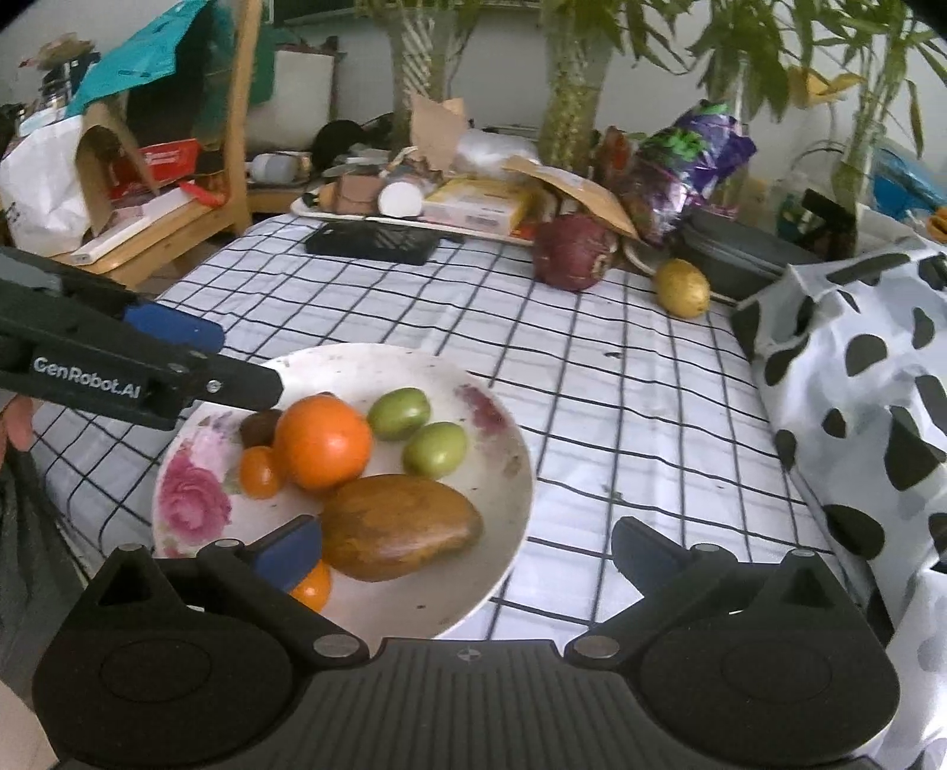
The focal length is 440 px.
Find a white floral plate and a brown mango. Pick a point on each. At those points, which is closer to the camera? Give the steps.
White floral plate: at (202, 506), depth ≈ 21.0 cm
Brown mango: at (386, 528), depth ≈ 18.2 cm
Depths: 18.2 < 21.0
Closer: brown mango
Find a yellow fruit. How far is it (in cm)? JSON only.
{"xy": [682, 287], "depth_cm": 37.6}
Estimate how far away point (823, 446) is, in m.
0.26
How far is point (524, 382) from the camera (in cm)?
31.8
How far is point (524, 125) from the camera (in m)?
0.92
